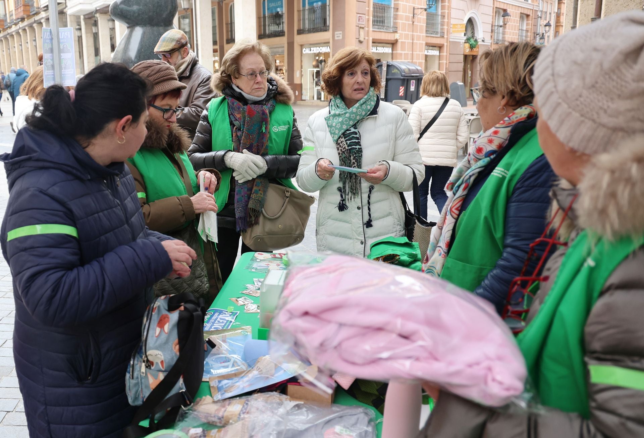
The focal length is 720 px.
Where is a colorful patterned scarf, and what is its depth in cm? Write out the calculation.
Pixel: (465, 183)
Endpoints: (422, 271), (523, 106)
Size in the image = sqrt((523 - 422)**2 + (271 - 106)**2) = 193 px
True size ~ 51.8 cm
Distance from the camera = focal length * true size / size in the image = 720 * 51.8 / 193 = 193.2 cm
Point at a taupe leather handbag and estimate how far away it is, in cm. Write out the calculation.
Pixel: (280, 220)
Endpoints: (254, 250), (303, 193)
Size in the image = sqrt((303 - 254)**2 + (250 - 193)**2) = 75 px
True size ~ 31.1 cm
Distance from the camera = focal length * true size / size in the image = 720 * 31.1 / 75 = 298.6 cm
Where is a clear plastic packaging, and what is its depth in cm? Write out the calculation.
Pixel: (394, 329)
Endpoints: (280, 298), (523, 366)
Size in the image = sqrt((523 - 280)**2 + (366 - 298)**2) = 252 px
True size ~ 43.2 cm
Distance from the camera = focal length * true size / size in the image = 720 * 43.2 / 252 = 123.4 cm
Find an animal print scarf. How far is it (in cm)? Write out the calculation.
Pixel: (349, 140)
Endpoints: (342, 211), (371, 87)
Size in the image = sqrt((371 - 342)**2 + (211 - 87)**2) = 127 px
True size ~ 48.1 cm
Distance from the camera = focal length * true size / size in the image = 720 * 48.1 / 127 = 272.7 cm
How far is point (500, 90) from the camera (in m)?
1.938
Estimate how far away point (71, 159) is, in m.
1.735
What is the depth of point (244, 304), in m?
2.363
